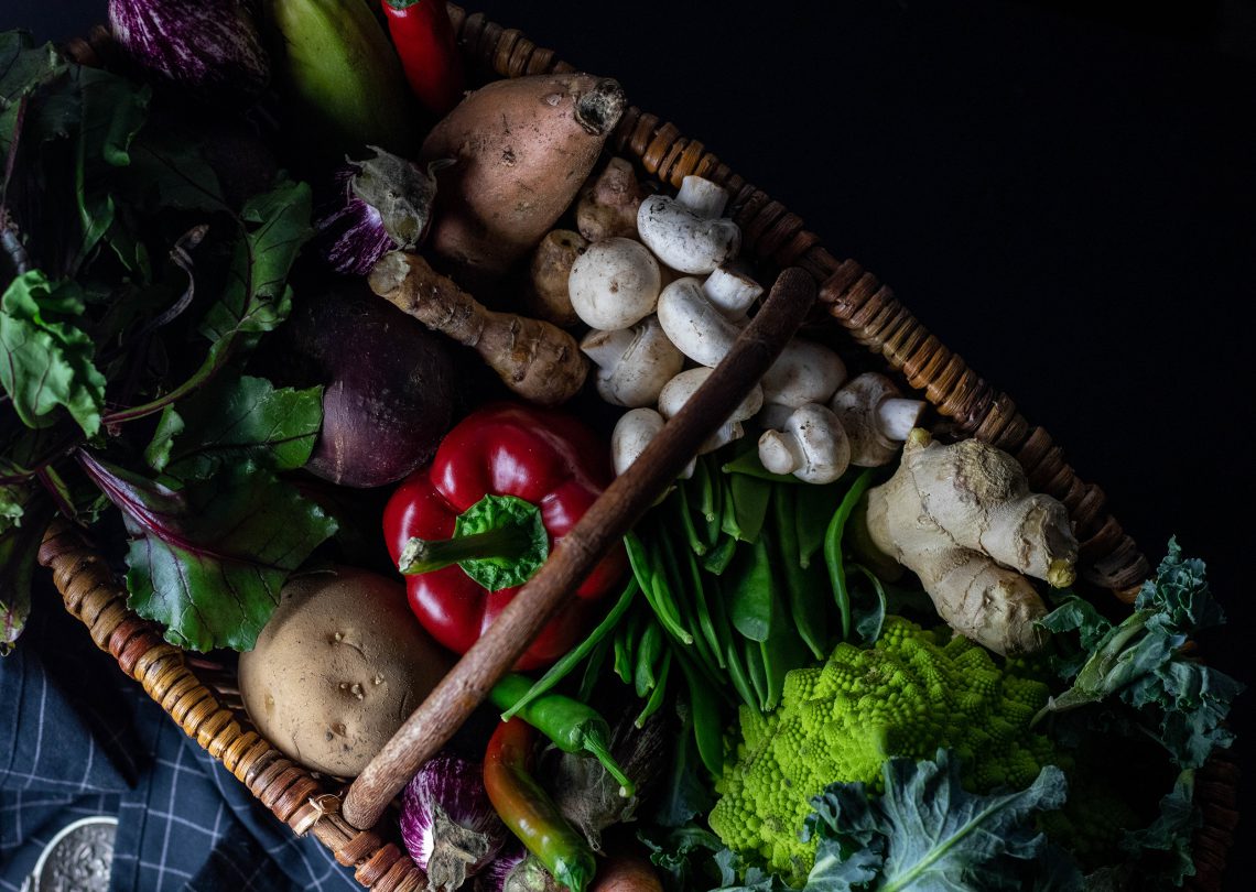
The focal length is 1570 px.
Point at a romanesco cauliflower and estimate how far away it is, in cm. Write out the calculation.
Pixel: (873, 731)
Edges: (710, 817), (1037, 682)
Size in pixels = √((1037 - 710)² + (817 - 682)²) = 354 px
Physical size ≈ 13.1 cm
Distance from the camera = focal length · physical size / size in pixels = 1570 · 13.1 / 354 = 58.1 cm
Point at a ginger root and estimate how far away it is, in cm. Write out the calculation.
Pixel: (974, 539)
Edges: (903, 448), (1043, 643)
Size in pixels = √((1043 - 903)² + (643 - 448)²) = 240 px
Physical size ≈ 9.1 cm
Distance from the camera = focal length · physical size / size in pixels = 1570 · 9.1 / 240 = 59.5 cm
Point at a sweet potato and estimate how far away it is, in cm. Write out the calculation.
Pixel: (515, 167)
Edges: (445, 264), (583, 74)
Size in pixels = √((583 - 445)² + (264 - 74)²) = 235 px
Physical size ≈ 9.1 cm
Distance from the camera = focal length · physical size / size in pixels = 1570 · 9.1 / 235 = 60.8 cm
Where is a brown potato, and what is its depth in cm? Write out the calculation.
Pixel: (338, 670)
Edges: (285, 753), (393, 583)
Size in pixels = √((393 - 285)² + (753 - 583)²) = 201 px
Physical size ≈ 7.7 cm
Distance from the camera = focal length · physical size / size in pixels = 1570 · 7.7 / 201 = 60.1 cm
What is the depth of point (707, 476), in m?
0.61
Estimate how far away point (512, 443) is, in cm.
61.0
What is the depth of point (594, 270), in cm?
59.6
